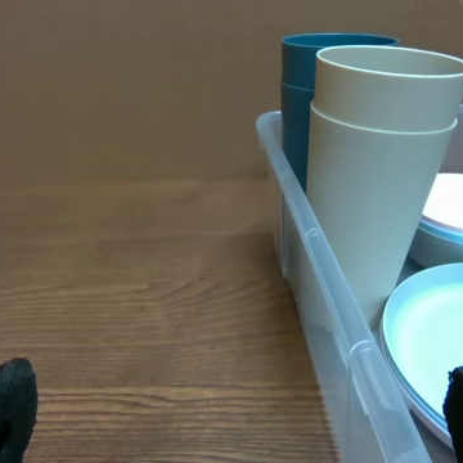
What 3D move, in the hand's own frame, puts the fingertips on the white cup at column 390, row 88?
Right: 8 centimeters, up: 4 centimeters, forward: 16 centimeters
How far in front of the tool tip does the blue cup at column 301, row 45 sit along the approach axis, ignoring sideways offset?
26 centimeters
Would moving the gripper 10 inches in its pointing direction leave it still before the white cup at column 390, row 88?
Nope
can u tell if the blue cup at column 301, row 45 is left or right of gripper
Right
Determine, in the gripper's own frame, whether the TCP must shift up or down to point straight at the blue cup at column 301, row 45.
Up
